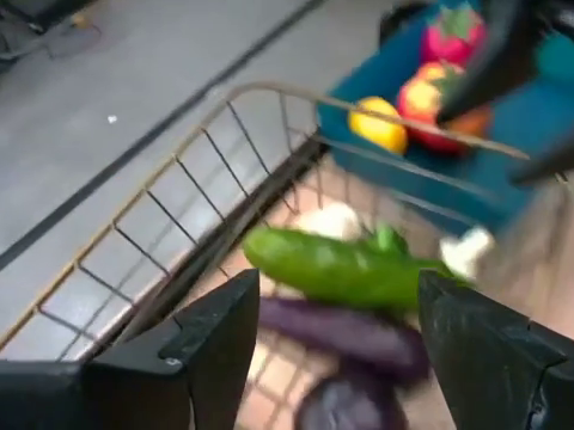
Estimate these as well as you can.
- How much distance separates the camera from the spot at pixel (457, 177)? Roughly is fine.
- 1 ft.
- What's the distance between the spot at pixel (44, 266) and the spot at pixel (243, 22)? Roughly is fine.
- 5 ft.
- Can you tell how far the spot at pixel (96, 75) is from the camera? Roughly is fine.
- 7 ft.
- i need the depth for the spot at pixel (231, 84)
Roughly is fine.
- 6 ft.
